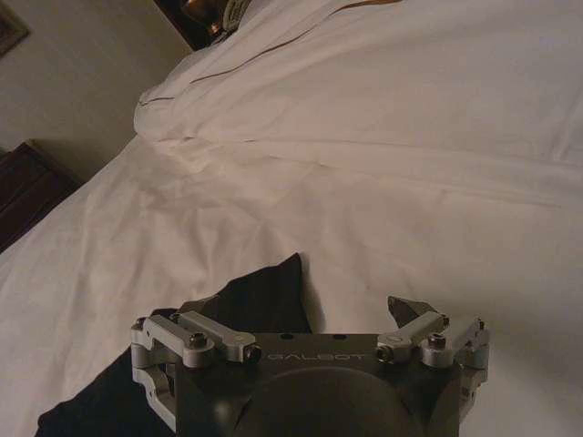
Determine the distance from the surface at x=77, y=396 to the surface at x=323, y=113. Give it in centimetres.

approx 41.0 cm

hey which is further back, the surface at x=465, y=237 or the surface at x=77, y=396

The surface at x=77, y=396 sits farther back.

Range to the surface at x=300, y=76? Give it in centimetres.

The depth is 40.3 cm.

Quick one: depth of the surface at x=323, y=113? Give it in centimetres.

35.5 cm from the camera.

I'm wondering how far the surface at x=540, y=182 is from the surface at x=300, y=76. Give it in centimetres.

27.5 cm

